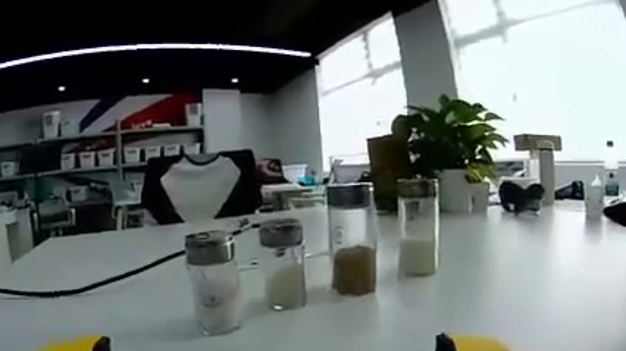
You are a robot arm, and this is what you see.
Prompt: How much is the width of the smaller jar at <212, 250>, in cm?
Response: 4.1 cm

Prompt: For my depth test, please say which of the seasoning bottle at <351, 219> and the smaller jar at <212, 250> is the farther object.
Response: the seasoning bottle

